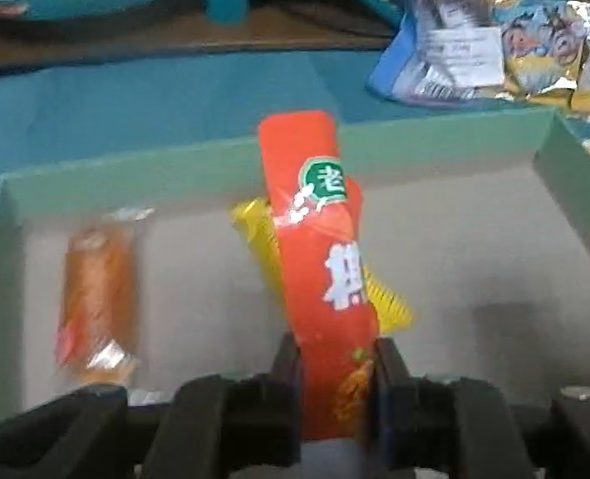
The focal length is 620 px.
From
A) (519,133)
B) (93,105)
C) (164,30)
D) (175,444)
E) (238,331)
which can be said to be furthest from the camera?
(164,30)

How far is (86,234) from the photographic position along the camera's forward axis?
352 millimetres

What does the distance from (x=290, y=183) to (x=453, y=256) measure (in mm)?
257

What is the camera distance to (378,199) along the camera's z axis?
0.419m

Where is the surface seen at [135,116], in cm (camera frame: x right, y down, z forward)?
(-12.6, -9.6, 47.1)

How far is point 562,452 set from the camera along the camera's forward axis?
8.3 centimetres

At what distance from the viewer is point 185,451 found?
3.07 inches

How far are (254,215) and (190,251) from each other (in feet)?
0.151

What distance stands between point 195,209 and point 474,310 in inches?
7.31

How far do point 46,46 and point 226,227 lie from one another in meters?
0.277

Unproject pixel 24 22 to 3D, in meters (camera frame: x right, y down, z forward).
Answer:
(-0.266, -0.205, 0.534)

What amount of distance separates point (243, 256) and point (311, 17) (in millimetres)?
285

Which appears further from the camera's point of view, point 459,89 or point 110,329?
point 459,89

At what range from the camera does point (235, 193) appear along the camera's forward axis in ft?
1.294

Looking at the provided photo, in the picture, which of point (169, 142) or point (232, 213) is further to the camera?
point (169, 142)

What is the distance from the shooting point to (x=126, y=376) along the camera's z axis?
1.012ft

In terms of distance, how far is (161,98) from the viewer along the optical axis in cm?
48.7

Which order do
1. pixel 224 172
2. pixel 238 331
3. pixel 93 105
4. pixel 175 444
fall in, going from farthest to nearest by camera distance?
pixel 93 105 → pixel 224 172 → pixel 238 331 → pixel 175 444

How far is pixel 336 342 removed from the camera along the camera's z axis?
14.4cm

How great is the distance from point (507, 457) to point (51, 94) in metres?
0.494

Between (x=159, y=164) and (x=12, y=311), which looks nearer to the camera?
(x=12, y=311)

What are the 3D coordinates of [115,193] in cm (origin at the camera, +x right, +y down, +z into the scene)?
(-11.1, -2.8, 36.8)

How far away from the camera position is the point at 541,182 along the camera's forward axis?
442mm
